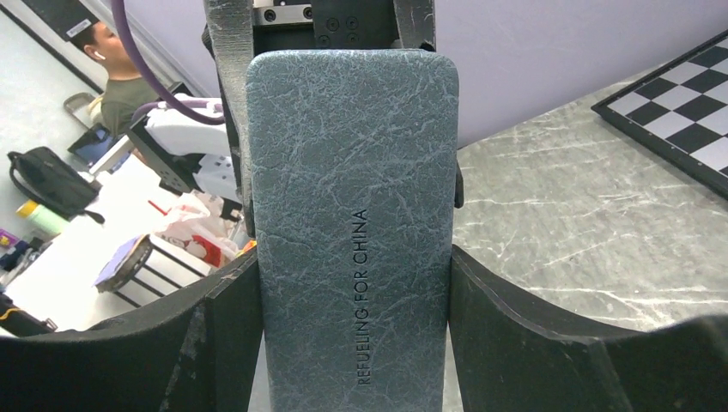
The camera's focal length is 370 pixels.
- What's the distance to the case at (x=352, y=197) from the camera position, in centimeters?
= 12.2
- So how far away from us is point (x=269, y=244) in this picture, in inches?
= 4.9
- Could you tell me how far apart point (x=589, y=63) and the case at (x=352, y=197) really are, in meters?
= 0.626
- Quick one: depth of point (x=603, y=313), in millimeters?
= 365
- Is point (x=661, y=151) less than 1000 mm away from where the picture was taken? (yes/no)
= Yes
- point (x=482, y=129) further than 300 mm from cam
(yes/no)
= Yes
